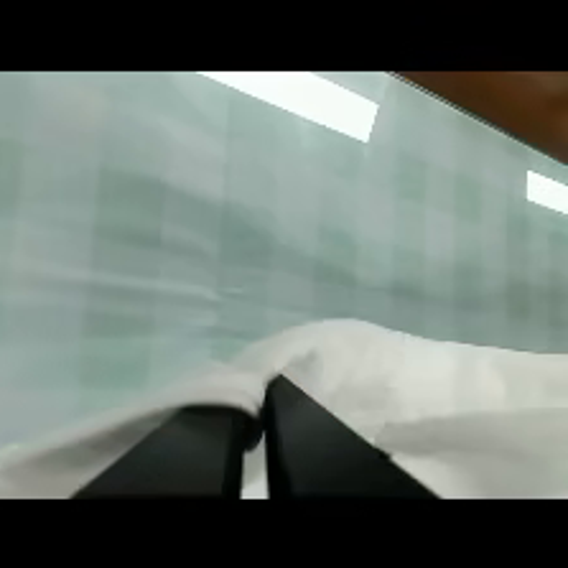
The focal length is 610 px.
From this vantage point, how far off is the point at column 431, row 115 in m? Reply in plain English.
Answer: The depth of the point at column 431, row 115 is 0.518m.
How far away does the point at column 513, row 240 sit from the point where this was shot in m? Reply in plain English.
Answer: The depth at the point at column 513, row 240 is 0.577m.
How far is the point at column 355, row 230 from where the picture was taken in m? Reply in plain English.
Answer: The z-distance from the camera to the point at column 355, row 230 is 0.443m.
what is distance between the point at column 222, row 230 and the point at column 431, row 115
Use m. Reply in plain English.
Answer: The direct distance between the point at column 222, row 230 and the point at column 431, row 115 works out to 0.244m.
